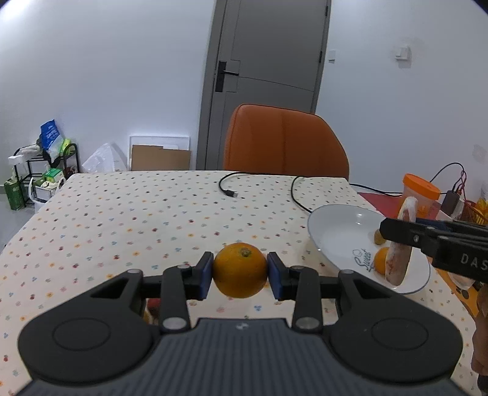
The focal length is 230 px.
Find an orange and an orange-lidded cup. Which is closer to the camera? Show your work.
Orange: at (239, 268), depth ≈ 13.0 cm
Orange-lidded cup: at (417, 187), depth ≈ 37.5 cm
Comparison: 13.0 < 37.5
Closer to the camera: orange
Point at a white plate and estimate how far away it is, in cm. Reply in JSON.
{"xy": [341, 231], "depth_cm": 34.3}
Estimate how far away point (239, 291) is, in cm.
13.1
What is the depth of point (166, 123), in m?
1.523
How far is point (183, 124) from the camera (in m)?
1.557
